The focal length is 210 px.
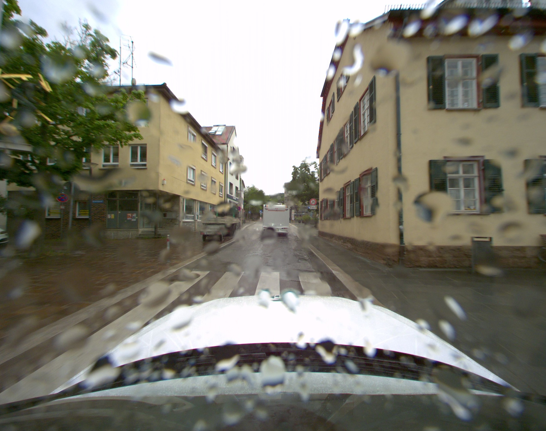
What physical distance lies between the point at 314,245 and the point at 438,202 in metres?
6.26

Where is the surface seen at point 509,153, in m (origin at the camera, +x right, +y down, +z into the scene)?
(6.93, -1.79, 5.98)

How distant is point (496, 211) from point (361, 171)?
4.03 m

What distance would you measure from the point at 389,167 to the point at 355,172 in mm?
2781

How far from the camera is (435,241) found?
19.5ft

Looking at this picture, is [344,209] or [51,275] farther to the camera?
[344,209]

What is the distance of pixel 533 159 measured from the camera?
19.2 ft

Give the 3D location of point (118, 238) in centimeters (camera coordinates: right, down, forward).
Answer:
(-1097, 159, 1502)

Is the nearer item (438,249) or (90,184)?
(438,249)

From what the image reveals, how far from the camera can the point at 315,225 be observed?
98.4 feet

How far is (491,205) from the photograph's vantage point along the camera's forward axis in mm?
5876

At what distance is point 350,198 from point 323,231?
647 cm

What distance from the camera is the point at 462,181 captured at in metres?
6.12

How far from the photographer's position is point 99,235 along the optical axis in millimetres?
14925

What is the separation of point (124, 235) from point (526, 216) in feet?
65.9

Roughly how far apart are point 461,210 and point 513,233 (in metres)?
1.47

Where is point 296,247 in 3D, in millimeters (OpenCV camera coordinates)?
(1216, 1641, 10802)

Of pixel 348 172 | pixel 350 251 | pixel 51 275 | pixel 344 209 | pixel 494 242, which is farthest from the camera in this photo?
pixel 344 209

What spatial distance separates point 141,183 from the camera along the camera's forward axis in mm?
14783

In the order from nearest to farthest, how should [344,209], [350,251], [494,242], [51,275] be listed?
[51,275] → [494,242] → [350,251] → [344,209]

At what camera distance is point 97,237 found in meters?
14.8

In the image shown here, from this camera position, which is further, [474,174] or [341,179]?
[341,179]

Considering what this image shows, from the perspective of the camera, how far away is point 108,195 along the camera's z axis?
15317mm
